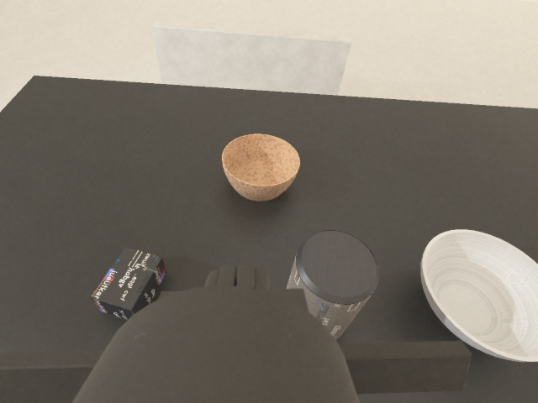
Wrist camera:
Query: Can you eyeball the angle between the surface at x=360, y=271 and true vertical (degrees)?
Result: 90
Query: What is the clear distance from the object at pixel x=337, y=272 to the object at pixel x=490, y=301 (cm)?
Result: 7.0
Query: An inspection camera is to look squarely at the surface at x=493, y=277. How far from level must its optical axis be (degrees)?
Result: 43
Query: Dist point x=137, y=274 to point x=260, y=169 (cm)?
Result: 24.2
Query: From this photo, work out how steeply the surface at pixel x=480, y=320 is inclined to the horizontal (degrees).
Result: 0
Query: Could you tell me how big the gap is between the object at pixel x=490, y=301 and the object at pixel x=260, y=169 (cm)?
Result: 18.3
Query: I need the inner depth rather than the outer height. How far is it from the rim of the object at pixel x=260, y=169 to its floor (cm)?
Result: 4.1
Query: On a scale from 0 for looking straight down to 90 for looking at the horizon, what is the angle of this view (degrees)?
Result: 42
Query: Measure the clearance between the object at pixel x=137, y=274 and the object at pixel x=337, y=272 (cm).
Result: 14.0
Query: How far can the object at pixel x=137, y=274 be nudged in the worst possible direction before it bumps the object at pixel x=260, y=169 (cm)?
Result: 13.7
